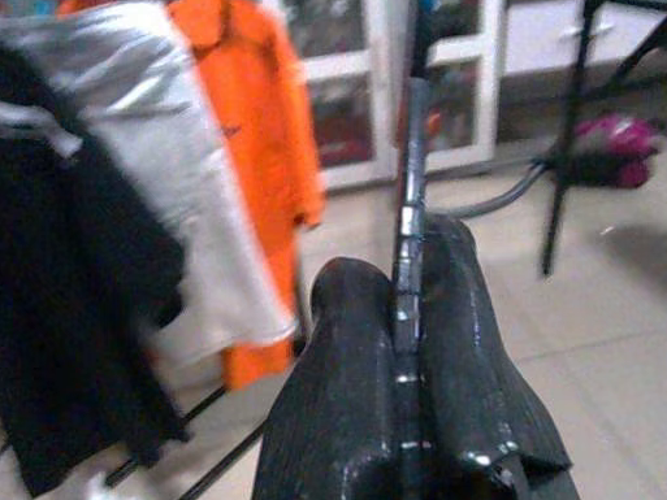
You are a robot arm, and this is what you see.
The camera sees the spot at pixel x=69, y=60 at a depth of 52.8 cm.
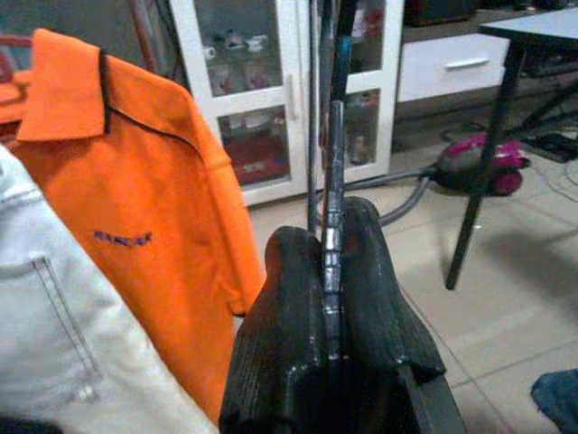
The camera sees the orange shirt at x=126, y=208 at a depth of 34.8 cm.
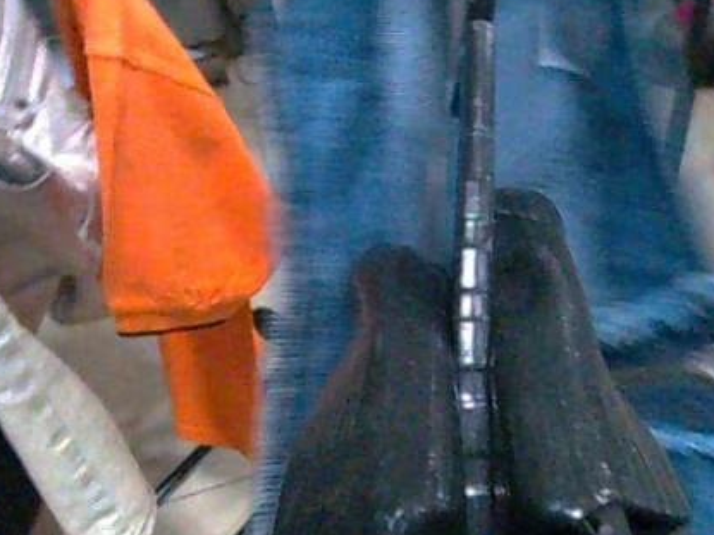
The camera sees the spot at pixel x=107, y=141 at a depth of 55.2 cm.
